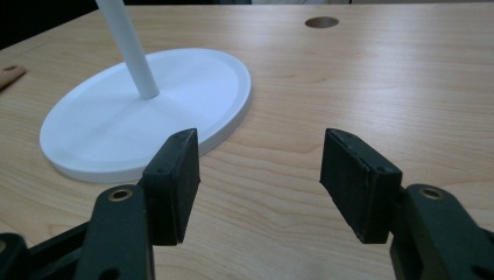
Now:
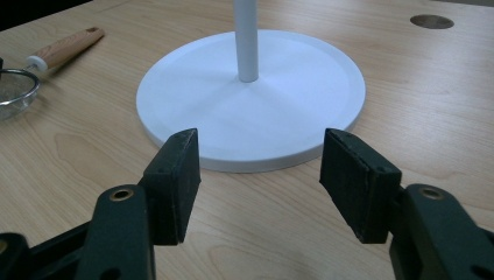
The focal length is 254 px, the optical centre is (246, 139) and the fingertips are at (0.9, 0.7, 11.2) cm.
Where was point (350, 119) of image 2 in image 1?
[232, 116]
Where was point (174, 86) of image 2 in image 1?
[80, 114]
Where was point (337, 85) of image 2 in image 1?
[227, 89]
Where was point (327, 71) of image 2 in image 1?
[221, 78]
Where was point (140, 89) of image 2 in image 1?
[45, 121]
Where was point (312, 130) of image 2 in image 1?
[203, 128]
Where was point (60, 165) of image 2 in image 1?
out of view
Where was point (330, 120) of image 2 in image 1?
[216, 119]
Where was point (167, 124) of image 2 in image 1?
[69, 149]
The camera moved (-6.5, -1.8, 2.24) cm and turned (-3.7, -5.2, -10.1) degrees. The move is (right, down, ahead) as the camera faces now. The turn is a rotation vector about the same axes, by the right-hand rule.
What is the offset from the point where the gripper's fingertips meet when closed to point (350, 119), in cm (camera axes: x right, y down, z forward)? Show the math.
Match in image 1: (232, 116)
Lens distortion: small
Corrected for the turn = (232, 116) rotated by (3.7, 5.2, 10.1) degrees = (261, 99)
Shift in x = 261 − 350 = -89 px
Pixels from centre = 261 − 246 = 15 px
Depth = (focal length × move right − pixels from centre × move ahead) / shift = (254 × (-6.5) − 15 × 2.24) / (-89) = (-1651 − 33.6) / (-89) = -1684.6 / (-89) = 18.9 cm
Right of the camera = (x − centre x) × depth / focal length = (350 − 246) × 18.9 / 254 = 7.7 cm
Down from the camera = (y − centre y) × depth / focal length = (119 − 139) × 18.9 / 254 = -1.5 cm
Offset = (right, down, depth) − fingertips = (7.7, -1.5, 18.9) − (0.9, 0.7, 11.2) = (6.8, -2.2, 7.7) cm
Between the fingers? no
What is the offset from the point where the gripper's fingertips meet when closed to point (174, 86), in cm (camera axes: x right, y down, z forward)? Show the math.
Match in image 1: (80, 114)
Lens distortion: small
Corrected for the turn = (80, 114) rotated by (3.7, 5.2, 10.1) degrees = (117, 73)
Shift in x = 117 − 174 = -57 px
Pixels from centre = 117 − 246 = -129 px
Depth = (focal length × move right − pixels from centre × move ahead) / shift = (254 × (-6.5) − (-129) × 2.24) / (-57) = (-1651 − (-288.96)) / (-57) = -1362.04 / (-57) = 23.9 cm
Right of the camera = (x − centre x) × depth / focal length = (174 − 246) × 23.9 / 254 = -6.8 cm
Down from the camera = (y − centre y) × depth / focal length = (86 − 139) × 23.9 / 254 = -5.0 cm
Offset = (right, down, depth) − fingertips = (-6.8, -5.0, 23.9) − (0.9, 0.7, 11.2) = (-7.7, -5.7, 12.7) cm
Between the fingers? no
